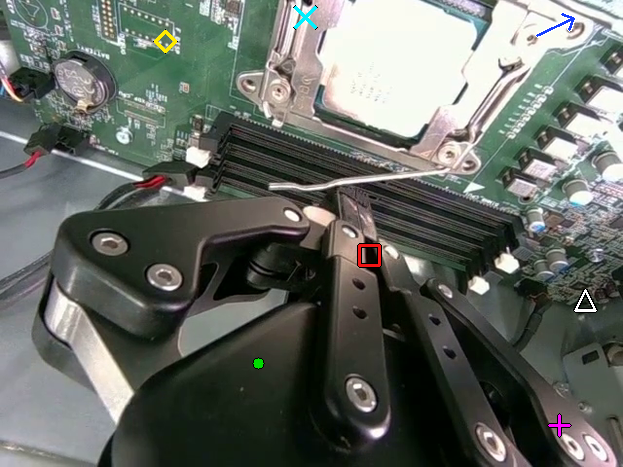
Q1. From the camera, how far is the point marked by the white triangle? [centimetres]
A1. It's 20.8 centimeters away.

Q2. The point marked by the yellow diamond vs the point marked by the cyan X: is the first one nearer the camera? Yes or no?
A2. No.

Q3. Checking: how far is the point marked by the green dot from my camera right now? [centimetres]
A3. It's about 6.8 centimeters away.

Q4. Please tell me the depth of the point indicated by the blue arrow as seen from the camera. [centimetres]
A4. It's about 11.3 centimeters away.

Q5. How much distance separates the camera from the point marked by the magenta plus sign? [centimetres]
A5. I'd estimate 8.1 centimeters.

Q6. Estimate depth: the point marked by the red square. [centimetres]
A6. The camera is 12.7 centimeters from the point marked by the red square.

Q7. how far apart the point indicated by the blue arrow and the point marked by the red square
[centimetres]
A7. Around 9.3 centimeters.

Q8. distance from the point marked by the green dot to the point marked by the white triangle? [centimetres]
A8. ~21.3 centimeters

